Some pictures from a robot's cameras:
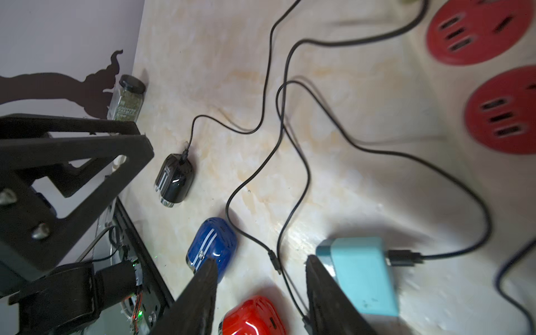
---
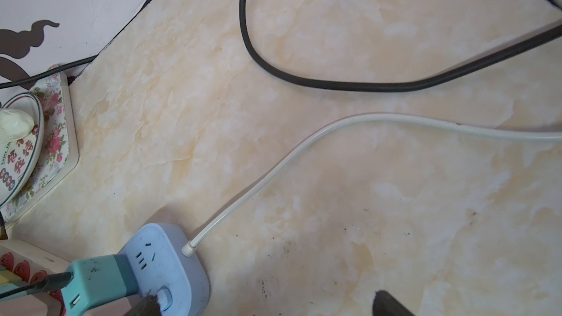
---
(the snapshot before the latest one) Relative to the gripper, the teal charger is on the right.
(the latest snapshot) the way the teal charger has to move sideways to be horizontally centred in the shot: right.
